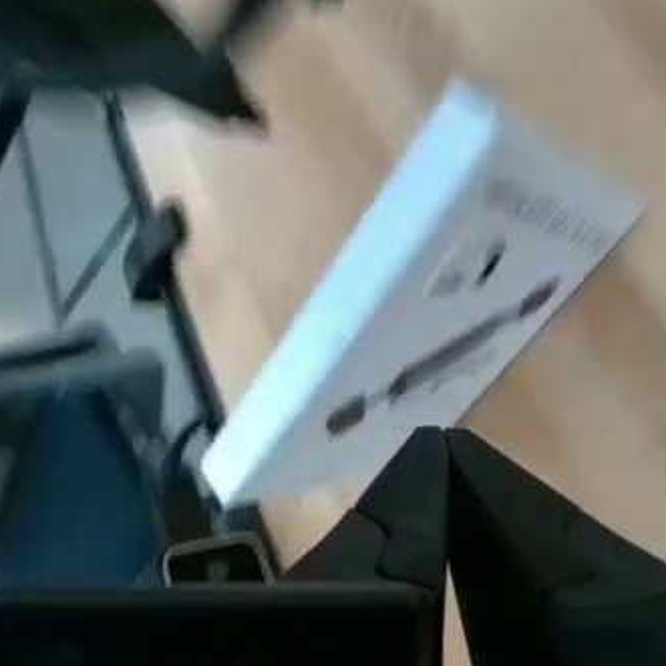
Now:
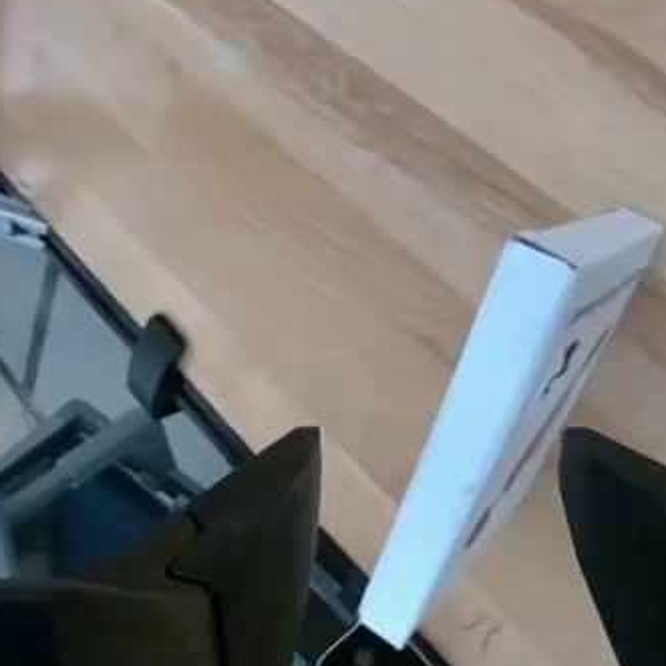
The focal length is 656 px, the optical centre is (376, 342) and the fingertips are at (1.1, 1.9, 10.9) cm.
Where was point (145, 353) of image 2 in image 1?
[145, 230]
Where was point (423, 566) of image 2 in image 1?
[271, 413]
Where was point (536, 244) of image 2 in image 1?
[469, 97]
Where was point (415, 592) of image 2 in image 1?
[256, 440]
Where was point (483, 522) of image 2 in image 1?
[356, 414]
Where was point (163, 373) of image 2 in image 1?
[157, 254]
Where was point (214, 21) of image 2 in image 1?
out of view
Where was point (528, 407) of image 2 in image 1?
[420, 278]
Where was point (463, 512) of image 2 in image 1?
[325, 362]
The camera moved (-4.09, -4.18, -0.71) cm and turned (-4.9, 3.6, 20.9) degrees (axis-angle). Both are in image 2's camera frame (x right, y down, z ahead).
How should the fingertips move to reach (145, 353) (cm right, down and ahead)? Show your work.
Same point in image 1: (145, 230)
Lens distortion: small
Corrected for the turn = (145, 230) rotated by (4.9, -3.6, -20.9) degrees = (59, 271)
Disparity in x = 59 - 145 = -86 px
Pixels from centre = 59 - 376 = -317 px
Depth = (focal length × move right - pixels from centre × move ahead) / disparity = (656 × (-4.09) - (-317) × (-0.71)) / (-86) = (-2683.04 - 225.07) / (-86) = -2908.11 / (-86) = 33.8 cm
Right of the camera = (x - centre x) × depth / focal length = (145 - 376) × 33.8 / 656 = -11.9 cm
Down from the camera = (y - centre y) × depth / focal length = (353 - 342) × 33.8 / 656 = 0.6 cm
From the fingertips = (right, down, depth) - fingertips = (-11.9, 0.6, 33.8) - (1.1, 1.9, 10.9) = (-13.0, -1.3, 22.9) cm
Between the fingers? no
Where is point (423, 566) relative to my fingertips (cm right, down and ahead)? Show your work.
Same point in image 1: (271, 413)
Lens distortion: small
Corrected for the turn = (271, 413) rotated by (4.9, -3.6, -20.9) degrees = (253, 399)
Disparity in x = 253 - 423 = -170 px
Pixels from centre = 253 - 376 = -123 px
Depth = (focal length × move right - pixels from centre × move ahead) / disparity = (656 × (-4.09) - (-123) × (-0.71)) / (-170) = (-2683.04 - 87.33) / (-170) = -2770.37 / (-170) = 16.3 cm
Right of the camera = (x - centre x) × depth / focal length = (423 - 376) × 16.3 / 656 = 1.2 cm
Down from the camera = (y - centre y) × depth / focal length = (566 - 342) × 16.3 / 656 = 5.6 cm
From the fingertips = (right, down, depth) - fingertips = (1.2, 5.6, 16.3) - (1.1, 1.9, 10.9) = (0.1, 3.7, 5.4) cm
Between the fingers? no
